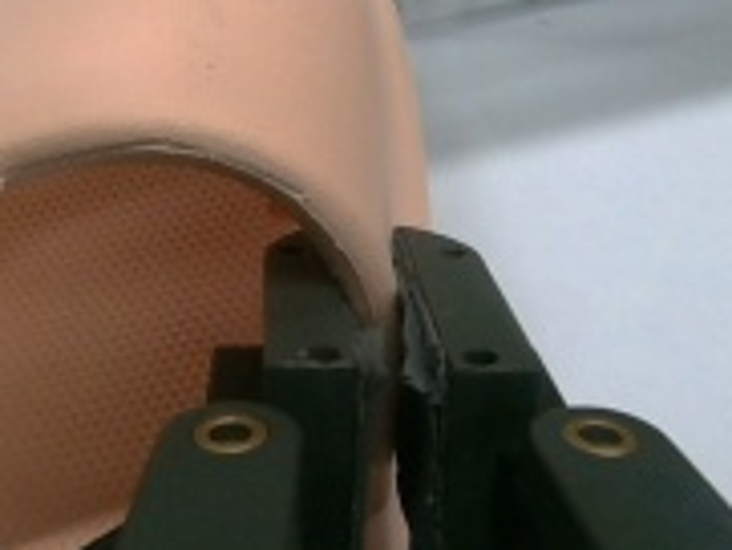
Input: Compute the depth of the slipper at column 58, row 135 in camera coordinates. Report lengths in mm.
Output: 86 mm
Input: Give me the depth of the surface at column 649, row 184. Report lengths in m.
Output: 0.217 m
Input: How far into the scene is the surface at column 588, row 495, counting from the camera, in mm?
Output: 69 mm
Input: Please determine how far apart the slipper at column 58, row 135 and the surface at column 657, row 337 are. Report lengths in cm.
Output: 14.8 cm
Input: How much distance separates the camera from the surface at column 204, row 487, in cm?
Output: 6.8 cm
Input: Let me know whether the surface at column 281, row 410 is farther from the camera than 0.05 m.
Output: yes
